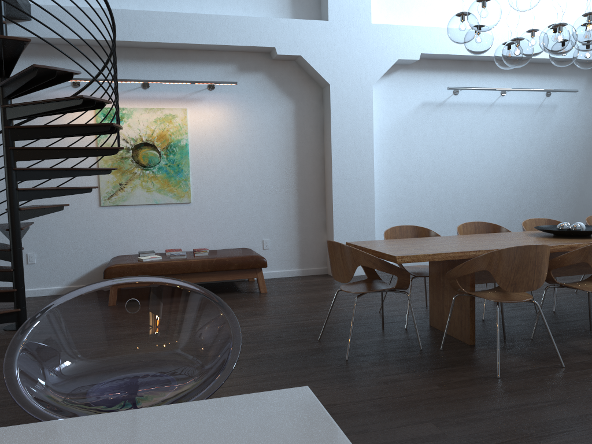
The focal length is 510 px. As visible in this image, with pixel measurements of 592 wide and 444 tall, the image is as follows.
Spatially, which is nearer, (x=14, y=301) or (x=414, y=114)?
(x=14, y=301)

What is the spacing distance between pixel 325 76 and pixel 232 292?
300cm

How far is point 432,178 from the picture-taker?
24.6ft

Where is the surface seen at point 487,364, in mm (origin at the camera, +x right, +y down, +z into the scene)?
(1303, 969, 3486)

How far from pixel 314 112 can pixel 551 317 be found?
154 inches

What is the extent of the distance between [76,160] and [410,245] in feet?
14.1

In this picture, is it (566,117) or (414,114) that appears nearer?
(414,114)

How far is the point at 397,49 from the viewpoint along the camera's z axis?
690 centimetres

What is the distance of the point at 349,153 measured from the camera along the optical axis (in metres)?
6.81

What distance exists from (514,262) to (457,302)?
2.81 ft

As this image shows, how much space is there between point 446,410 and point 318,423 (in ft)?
7.26

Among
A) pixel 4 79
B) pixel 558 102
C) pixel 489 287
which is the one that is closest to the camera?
pixel 4 79

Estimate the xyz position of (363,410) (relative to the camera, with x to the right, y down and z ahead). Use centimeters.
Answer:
(37, 104, 284)

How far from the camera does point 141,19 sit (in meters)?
6.03

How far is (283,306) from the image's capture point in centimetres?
531

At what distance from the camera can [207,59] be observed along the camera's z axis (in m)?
6.55

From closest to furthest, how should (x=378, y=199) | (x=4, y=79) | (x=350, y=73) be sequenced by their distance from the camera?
(x=4, y=79)
(x=350, y=73)
(x=378, y=199)

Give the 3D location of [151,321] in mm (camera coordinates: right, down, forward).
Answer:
(-398, 274, 1415)

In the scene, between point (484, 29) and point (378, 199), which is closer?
point (484, 29)

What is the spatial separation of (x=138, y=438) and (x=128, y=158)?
234 inches

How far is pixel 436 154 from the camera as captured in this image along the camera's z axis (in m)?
7.48

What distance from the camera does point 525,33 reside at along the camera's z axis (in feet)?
14.8

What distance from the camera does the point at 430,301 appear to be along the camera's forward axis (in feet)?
14.6
